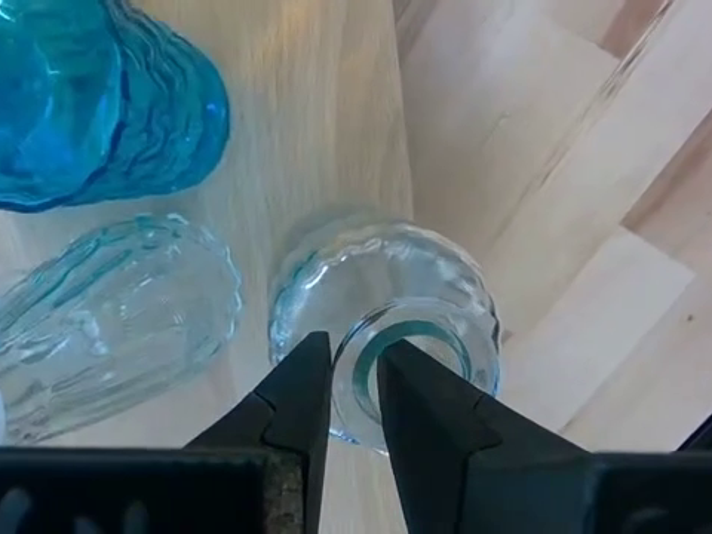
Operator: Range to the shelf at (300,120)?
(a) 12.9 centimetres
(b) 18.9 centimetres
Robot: b
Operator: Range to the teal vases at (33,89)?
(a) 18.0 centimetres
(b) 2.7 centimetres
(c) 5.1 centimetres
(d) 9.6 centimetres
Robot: d
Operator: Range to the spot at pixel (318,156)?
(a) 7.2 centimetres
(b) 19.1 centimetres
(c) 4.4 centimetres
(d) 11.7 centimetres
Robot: b
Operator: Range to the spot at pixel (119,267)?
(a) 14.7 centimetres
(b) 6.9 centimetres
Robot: a
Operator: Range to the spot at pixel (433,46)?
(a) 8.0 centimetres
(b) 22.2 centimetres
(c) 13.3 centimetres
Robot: b
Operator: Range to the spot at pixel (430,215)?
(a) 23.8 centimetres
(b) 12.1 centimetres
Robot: a
